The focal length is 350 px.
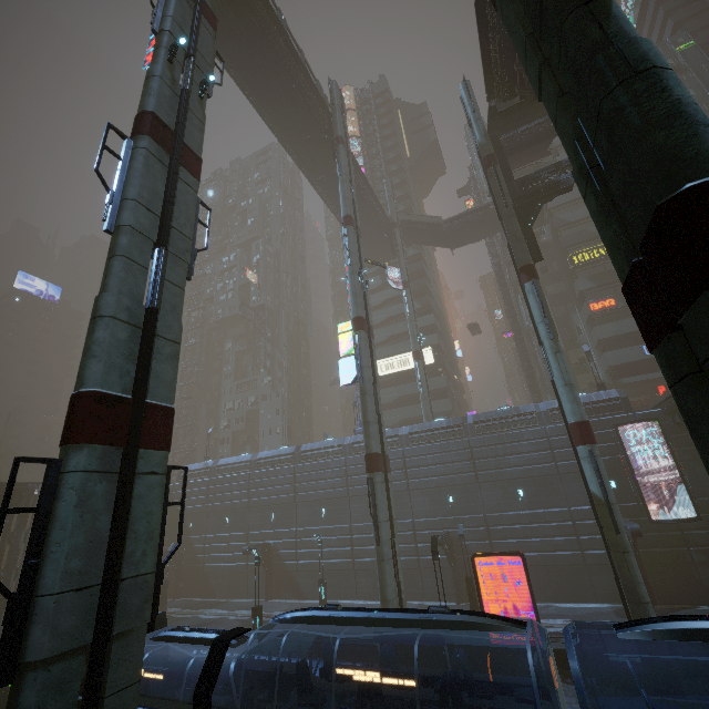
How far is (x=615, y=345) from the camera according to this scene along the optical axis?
36625 mm

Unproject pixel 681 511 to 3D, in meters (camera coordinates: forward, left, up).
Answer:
(23.36, -21.57, -10.33)

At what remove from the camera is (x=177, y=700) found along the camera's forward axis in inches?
419

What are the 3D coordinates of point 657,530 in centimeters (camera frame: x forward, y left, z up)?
(2359, -2017, -1169)

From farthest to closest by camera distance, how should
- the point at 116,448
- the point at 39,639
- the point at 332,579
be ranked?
1. the point at 332,579
2. the point at 116,448
3. the point at 39,639

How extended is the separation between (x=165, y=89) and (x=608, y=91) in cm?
1312

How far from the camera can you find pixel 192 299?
251ft

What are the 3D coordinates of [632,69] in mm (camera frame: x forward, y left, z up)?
(4344, -3400, 3495)

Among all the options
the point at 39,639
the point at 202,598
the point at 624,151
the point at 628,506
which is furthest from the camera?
the point at 202,598

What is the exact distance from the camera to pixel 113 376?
786 centimetres

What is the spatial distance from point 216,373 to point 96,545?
64.0 meters

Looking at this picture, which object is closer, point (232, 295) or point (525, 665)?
point (525, 665)

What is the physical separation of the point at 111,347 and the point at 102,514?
3.50m

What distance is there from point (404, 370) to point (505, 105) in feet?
102

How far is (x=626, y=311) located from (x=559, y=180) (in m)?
22.8

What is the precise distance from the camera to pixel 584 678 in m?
14.9

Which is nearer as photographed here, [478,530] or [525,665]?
[525,665]

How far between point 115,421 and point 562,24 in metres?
10.6

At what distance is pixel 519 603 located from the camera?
2553 cm

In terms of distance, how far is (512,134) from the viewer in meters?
27.3

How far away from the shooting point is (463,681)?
838 cm

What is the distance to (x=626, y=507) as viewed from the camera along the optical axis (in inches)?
969

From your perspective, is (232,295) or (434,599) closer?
(434,599)
